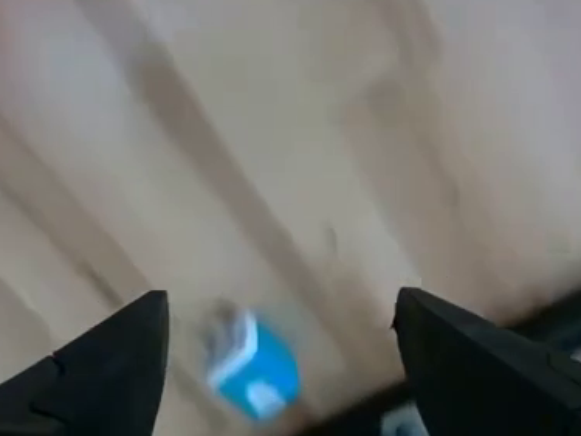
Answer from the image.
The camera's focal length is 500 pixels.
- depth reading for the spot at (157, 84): 21.5cm
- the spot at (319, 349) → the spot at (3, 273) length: 16.8cm
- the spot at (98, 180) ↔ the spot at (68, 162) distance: 1.5cm
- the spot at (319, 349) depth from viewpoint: 27.4cm
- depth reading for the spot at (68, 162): 22.3cm
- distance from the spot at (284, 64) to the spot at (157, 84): 5.5cm
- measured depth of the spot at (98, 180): 22.8cm
